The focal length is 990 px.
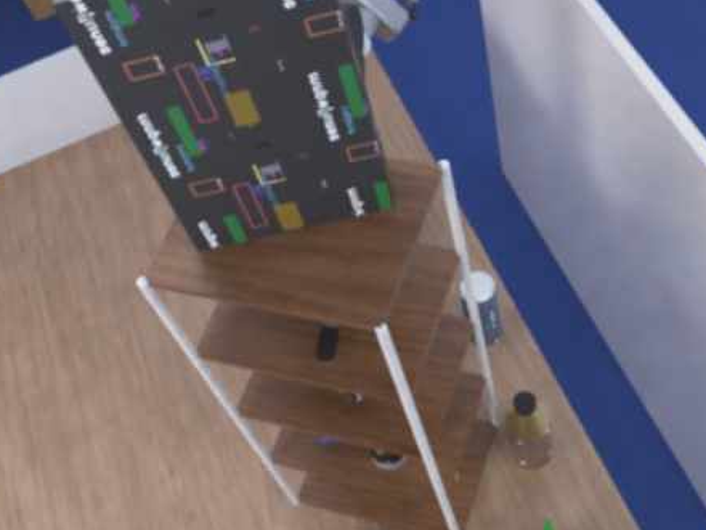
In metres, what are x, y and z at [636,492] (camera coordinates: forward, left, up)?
(1.950, -0.571, -0.456)

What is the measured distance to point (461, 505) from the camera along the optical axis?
135.6 cm

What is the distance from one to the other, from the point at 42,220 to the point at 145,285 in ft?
3.219

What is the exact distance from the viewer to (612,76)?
1.508m

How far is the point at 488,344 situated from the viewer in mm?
1492

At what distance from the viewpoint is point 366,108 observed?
2.745 ft

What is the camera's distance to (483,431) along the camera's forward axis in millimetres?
1413

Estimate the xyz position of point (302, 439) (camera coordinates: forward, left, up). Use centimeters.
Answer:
(130.7, 6.8, -23.3)

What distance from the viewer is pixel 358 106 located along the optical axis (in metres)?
0.834

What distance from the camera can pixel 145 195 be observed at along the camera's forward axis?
6.032ft

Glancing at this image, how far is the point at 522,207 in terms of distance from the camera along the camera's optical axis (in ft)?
7.928

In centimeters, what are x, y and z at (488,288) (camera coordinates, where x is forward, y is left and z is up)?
(140.2, -19.3, -3.3)

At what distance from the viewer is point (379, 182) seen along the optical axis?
2.992ft
